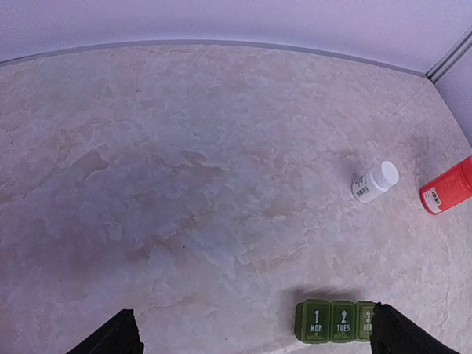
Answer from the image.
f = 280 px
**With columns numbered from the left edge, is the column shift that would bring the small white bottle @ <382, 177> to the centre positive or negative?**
negative

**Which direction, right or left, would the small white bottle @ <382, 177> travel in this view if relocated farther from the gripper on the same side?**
right

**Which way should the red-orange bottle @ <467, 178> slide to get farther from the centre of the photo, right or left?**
right

